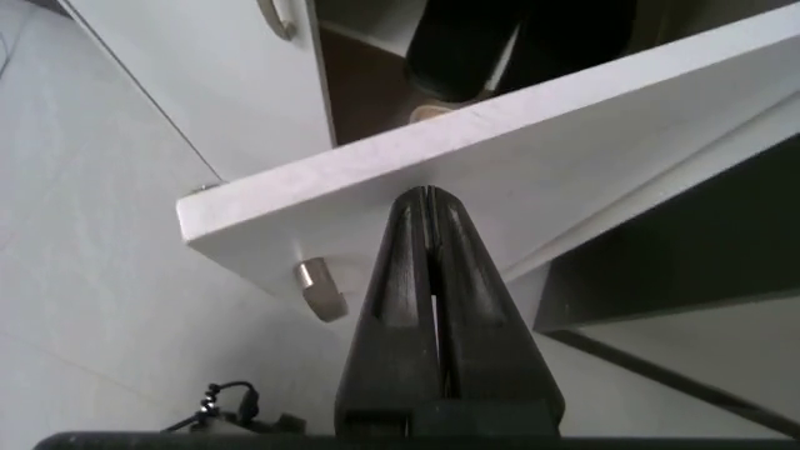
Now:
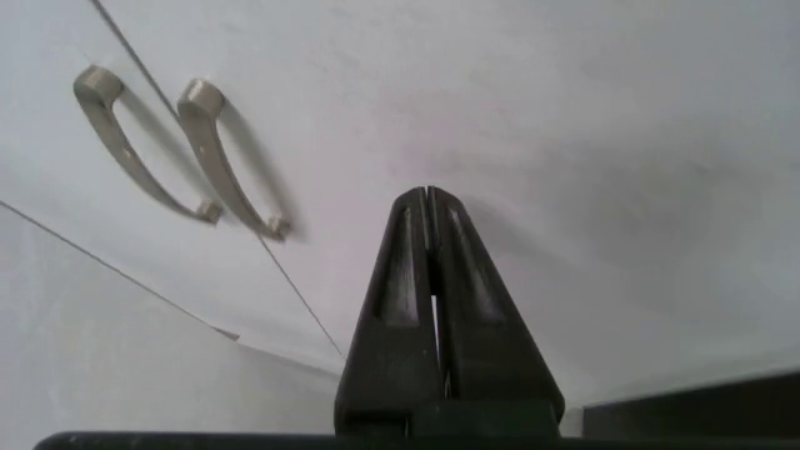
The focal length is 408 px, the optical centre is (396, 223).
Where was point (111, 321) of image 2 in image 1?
[132, 174]
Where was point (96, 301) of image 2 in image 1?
[118, 155]
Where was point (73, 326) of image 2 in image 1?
[96, 174]
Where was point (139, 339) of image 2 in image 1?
[158, 193]
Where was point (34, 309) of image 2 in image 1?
[60, 154]
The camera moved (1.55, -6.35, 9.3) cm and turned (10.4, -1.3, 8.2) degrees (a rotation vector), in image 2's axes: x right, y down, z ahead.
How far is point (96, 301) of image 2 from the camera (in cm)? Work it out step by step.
Same point in image 1: (118, 155)
Lens distortion: small
Without the rotation = (118, 155) rotated by (-10.4, 1.3, -8.2) degrees = (131, 269)
Shift in x = 131 - 96 = 35 px
Pixels from centre = 131 - 396 = -265 px
Depth = (focal length × move right - pixels from centre × move ahead) / shift = (408 × 1.55 - (-265) × 9.3) / 35 = (632.4 - (-2464.5)) / 35 = 3096.9 / 35 = 88.5 cm
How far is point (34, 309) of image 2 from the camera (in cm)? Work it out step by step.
Same point in image 1: (60, 154)
Lens distortion: small
Without the rotation = (60, 154) rotated by (-10.4, 1.3, -8.2) degrees = (75, 276)
Shift in x = 75 - 34 = 41 px
Pixels from centre = 75 - 396 = -321 px
Depth = (focal length × move right - pixels from centre × move ahead) / shift = (408 × 1.55 - (-321) × 9.3) / 41 = (632.4 - (-2985.3)) / 41 = 3617.7 / 41 = 88.2 cm
